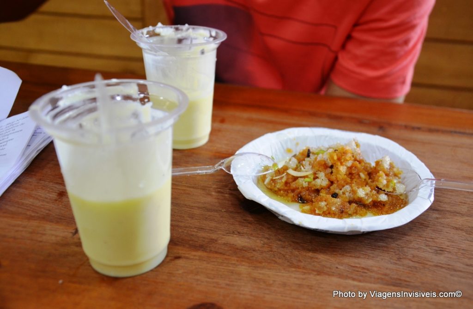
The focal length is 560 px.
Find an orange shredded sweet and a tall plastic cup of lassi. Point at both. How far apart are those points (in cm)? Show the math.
Orange shredded sweet: at (338, 182), depth ≈ 39.9 cm
Tall plastic cup of lassi: at (116, 166), depth ≈ 28.7 cm
Difference across the image ≈ 13.4 cm
Depth difference = 39.9 - 28.7 = 11.2 cm
Straight-line distance = sqrt(difference across the image^2 + depth difference^2) = sqrt(13.4^2 + 11.2^2) = 17.5 cm
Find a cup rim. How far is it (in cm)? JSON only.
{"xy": [62, 128], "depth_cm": 27.6}
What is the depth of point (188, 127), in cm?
46.0
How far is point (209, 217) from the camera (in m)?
0.378
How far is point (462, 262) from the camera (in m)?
0.349
